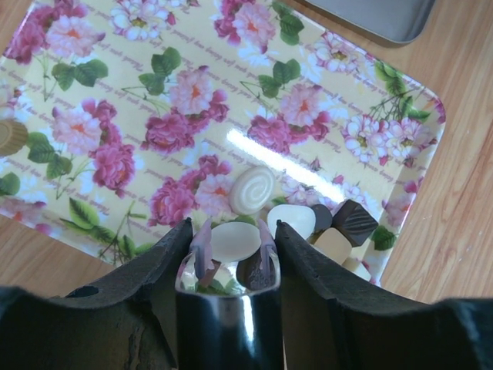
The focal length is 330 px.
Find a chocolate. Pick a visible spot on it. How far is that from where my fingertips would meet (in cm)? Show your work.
Where the fingertips would meet: at (233, 227), depth: about 14.9 cm
Chocolate: at (354, 223), depth: about 24.0 cm
Ahead = object depth - fingertip depth = 24.0 - 14.9 = 9.1 cm
Right of the fingertips: about 8.6 cm
Down from the fingertips: about 0.8 cm
Distance = sqrt(ahead^2 + right^2 + down^2) = sqrt(9.1^2 + 8.6^2 + 0.8^2) = 12.5 cm
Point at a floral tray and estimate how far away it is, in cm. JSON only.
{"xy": [166, 92], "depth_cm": 23.5}
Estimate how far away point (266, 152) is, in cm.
24.4
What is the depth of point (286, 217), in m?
0.228
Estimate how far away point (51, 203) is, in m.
0.226
